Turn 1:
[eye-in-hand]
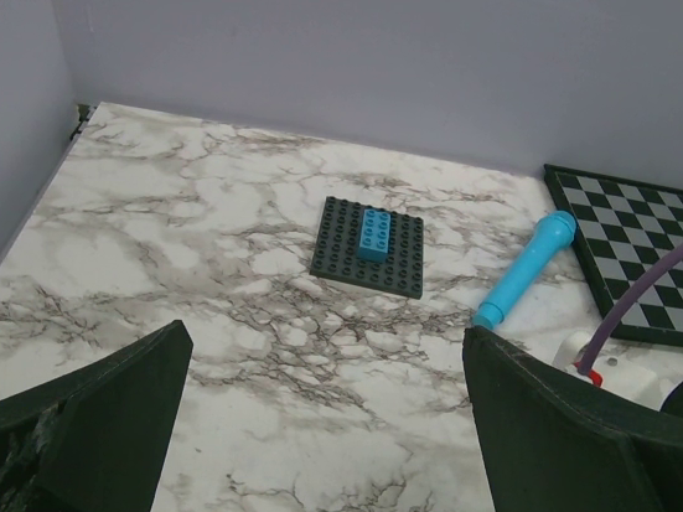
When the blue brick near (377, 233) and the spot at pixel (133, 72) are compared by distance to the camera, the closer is the blue brick near (377, 233).
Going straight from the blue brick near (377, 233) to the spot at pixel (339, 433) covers 23.2 centimetres.
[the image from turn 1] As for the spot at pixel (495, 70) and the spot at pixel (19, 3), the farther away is the spot at pixel (495, 70).
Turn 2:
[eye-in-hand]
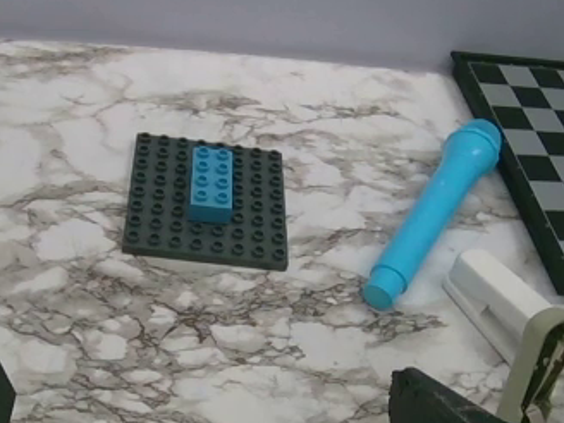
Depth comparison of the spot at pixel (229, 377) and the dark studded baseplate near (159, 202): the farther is the dark studded baseplate near (159, 202).
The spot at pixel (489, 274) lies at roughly 51.8 centimetres from the camera.
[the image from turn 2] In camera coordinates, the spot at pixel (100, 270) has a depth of 48.7 centimetres.
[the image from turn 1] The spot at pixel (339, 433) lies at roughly 42.2 centimetres from the camera.
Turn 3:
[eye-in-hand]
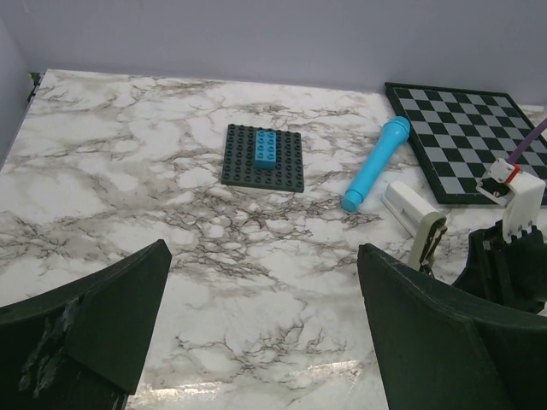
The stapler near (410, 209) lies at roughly 49.5 centimetres from the camera.
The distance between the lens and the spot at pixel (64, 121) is 52.9 centimetres.
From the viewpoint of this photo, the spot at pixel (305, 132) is 60.8 centimetres away.
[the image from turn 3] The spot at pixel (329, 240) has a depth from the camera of 48.2 centimetres.
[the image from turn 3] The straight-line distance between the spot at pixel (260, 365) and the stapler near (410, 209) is 30.4 centimetres.
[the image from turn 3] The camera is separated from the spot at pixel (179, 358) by 36.2 centimetres.
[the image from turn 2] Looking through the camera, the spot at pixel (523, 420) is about 43.1 centimetres away.
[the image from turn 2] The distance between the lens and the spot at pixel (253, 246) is 52.3 centimetres.
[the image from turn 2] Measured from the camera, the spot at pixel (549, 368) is 41.3 centimetres away.
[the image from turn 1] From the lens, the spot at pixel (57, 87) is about 62.9 centimetres away.
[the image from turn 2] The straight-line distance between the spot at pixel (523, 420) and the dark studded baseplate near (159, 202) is 30.8 centimetres.
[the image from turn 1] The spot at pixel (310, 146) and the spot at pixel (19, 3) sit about 36.5 centimetres from each other.
